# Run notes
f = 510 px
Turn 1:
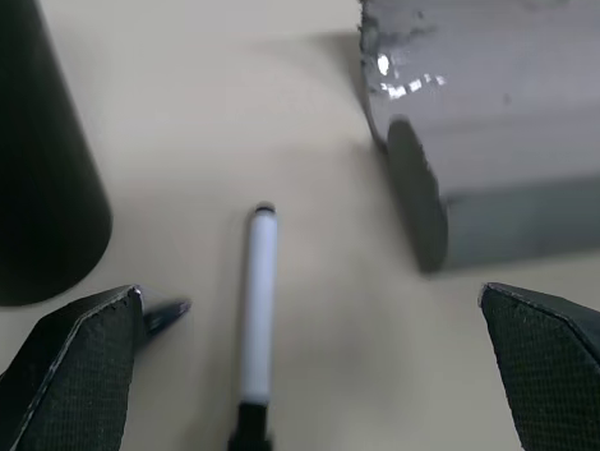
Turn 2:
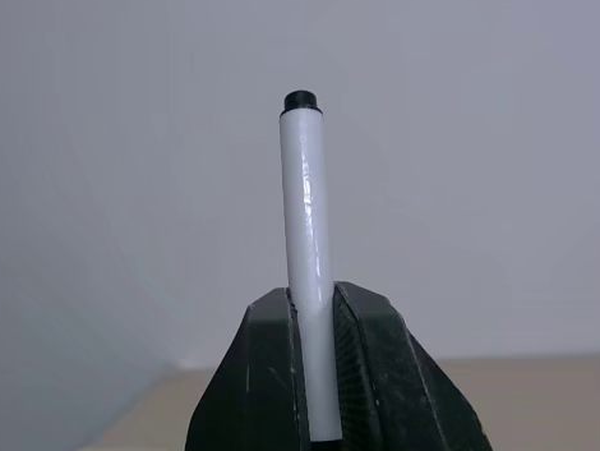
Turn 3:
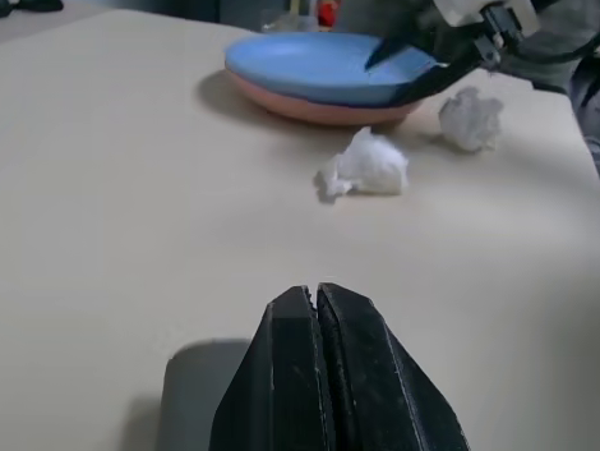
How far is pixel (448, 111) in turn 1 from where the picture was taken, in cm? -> Close to 22.5 centimetres.
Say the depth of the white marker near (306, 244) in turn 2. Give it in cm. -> Estimated at 9.5 centimetres.
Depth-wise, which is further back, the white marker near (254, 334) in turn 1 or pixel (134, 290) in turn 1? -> Farther: the white marker near (254, 334) in turn 1
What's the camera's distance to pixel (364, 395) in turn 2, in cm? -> Approximately 6.5 centimetres.
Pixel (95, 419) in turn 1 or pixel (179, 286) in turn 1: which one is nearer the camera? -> Pixel (95, 419) in turn 1.
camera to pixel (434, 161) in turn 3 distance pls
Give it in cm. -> About 40.0 centimetres from the camera.
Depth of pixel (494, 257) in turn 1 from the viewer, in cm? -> Roughly 17.7 centimetres.
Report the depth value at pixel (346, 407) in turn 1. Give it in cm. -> The depth is 15.0 centimetres.
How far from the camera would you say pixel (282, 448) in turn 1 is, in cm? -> It's about 14.3 centimetres away.
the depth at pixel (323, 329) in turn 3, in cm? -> Depth: 7.8 centimetres.
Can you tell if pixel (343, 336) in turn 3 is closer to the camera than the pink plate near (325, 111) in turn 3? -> yep
